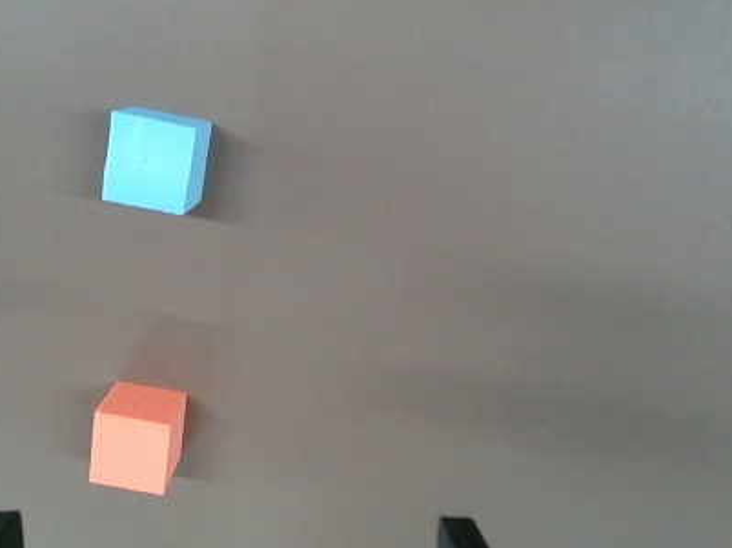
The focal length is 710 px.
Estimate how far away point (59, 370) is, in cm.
59.2
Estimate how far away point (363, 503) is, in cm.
60.7
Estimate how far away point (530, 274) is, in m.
0.54
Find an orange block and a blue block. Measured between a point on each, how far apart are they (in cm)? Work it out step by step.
Orange block: at (137, 439), depth ≈ 54.1 cm
Blue block: at (155, 162), depth ≈ 47.7 cm
Difference across the image ≈ 20.4 cm
Depth difference = 54.1 - 47.7 = 6.4 cm
Total distance = √(difference across the image² + depth difference²) = √(20.4² + 6.4²) = 21.4 cm
